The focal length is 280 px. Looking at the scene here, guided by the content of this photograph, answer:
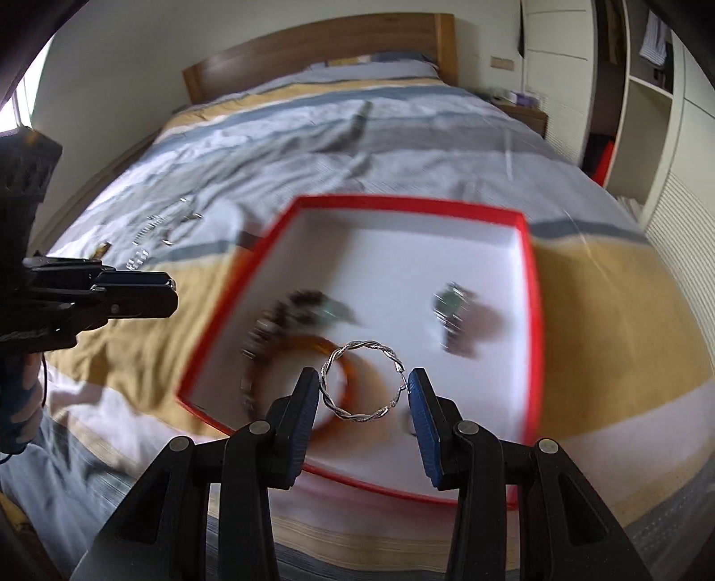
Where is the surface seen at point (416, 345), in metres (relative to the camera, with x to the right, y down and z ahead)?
(0.035, 0.027, 0.179)

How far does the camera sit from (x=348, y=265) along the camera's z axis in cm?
22.8

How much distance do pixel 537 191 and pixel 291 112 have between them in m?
0.826

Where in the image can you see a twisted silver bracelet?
(363,388)

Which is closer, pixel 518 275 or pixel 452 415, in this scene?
pixel 452 415

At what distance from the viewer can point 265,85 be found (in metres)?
1.134

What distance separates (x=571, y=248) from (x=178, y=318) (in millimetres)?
375

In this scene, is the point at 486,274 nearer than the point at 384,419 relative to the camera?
No

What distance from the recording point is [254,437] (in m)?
0.071

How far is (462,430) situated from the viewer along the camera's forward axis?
0.243 feet

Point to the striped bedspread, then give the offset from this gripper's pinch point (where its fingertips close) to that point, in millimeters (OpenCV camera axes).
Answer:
(358,148), offset (-10, -285, 258)

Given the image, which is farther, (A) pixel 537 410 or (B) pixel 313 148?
(B) pixel 313 148

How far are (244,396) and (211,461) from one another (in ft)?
0.373

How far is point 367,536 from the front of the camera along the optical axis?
102 mm

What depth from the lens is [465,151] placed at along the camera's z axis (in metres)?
0.339

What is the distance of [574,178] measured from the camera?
28.4cm

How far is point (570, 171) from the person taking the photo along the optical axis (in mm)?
299

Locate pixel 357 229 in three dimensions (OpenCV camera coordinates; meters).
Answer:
(-0.006, -0.071, 0.253)

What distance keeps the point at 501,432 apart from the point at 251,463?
13.7cm

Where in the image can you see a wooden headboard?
(322,49)
